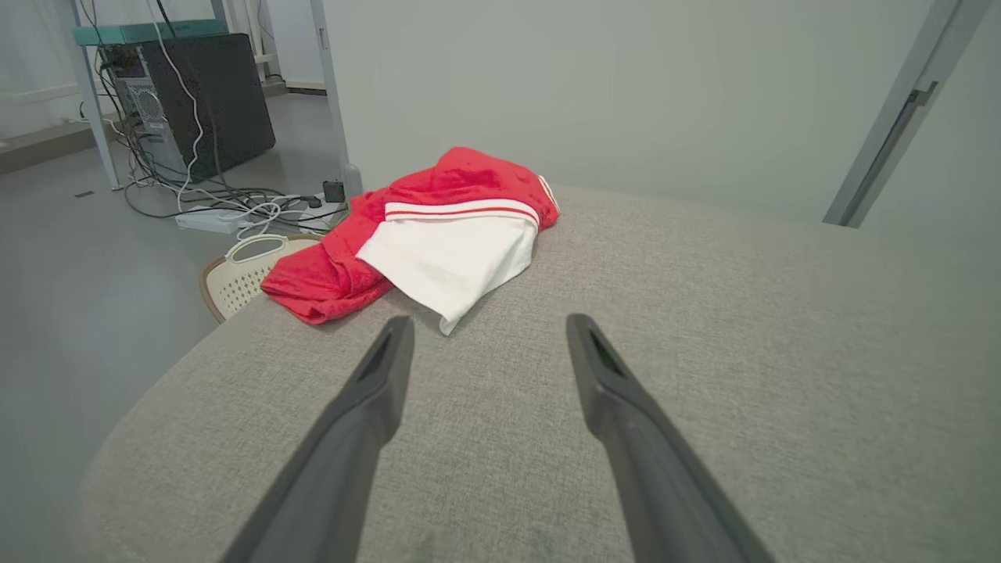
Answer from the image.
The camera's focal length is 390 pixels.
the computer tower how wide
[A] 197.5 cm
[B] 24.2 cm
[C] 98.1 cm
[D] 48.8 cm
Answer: D
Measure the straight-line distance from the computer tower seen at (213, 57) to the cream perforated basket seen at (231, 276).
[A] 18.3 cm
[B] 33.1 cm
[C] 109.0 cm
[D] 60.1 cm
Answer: C
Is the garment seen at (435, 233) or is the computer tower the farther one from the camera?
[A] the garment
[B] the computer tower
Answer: B
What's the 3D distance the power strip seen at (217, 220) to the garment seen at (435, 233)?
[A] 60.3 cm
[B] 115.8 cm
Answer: B
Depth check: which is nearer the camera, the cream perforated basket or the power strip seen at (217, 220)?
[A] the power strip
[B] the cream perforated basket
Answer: B
